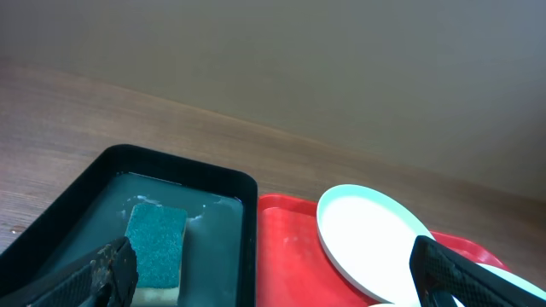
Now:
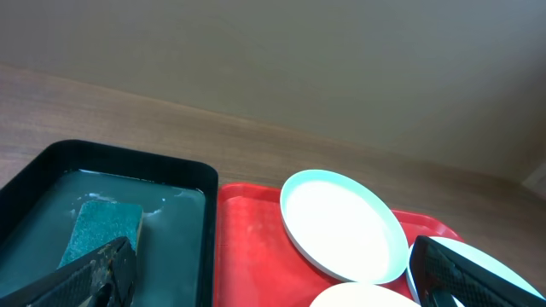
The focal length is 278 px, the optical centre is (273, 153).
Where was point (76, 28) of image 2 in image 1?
[129, 40]
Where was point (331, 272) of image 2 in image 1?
[368, 291]
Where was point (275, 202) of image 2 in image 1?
[311, 215]
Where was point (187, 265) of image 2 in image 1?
[226, 272]
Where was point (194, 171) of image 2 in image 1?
[234, 180]
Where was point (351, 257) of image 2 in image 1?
[387, 278]
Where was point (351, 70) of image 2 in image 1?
[388, 85]
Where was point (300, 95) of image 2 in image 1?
[336, 109]
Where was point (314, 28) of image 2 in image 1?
[353, 43]
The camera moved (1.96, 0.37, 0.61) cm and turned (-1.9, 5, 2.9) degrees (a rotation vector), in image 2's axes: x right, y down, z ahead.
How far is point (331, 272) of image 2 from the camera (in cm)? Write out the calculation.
Same point in image 1: (368, 291)
Lens distortion: small
With the camera's turn undone = (368, 291) rotated by (1.9, -5, -2.9) degrees = (347, 272)
Disparity in x = 347 - 331 = 16 px
Pixels from centre = 347 - 273 = 74 px
Depth = (focal length × move right - pixels from centre × move ahead) / disparity = (278 × 1.96 - 74 × 0.61) / 16 = (544.88 - 45.14) / 16 = 499.74 / 16 = 31.2 cm
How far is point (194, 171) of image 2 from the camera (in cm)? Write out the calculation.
Same point in image 1: (234, 180)
Lens distortion: small
With the camera's turn undone = (234, 180) rotated by (1.9, -5, -2.9) degrees = (210, 174)
Disparity in x = 210 - 194 = 16 px
Pixels from centre = 210 - 273 = -63 px
Depth = (focal length × move right - pixels from centre × move ahead) / disparity = (278 × 1.96 - (-63) × 0.61) / 16 = (544.88 - (-38.43)) / 16 = 583.31 / 16 = 36.5 cm
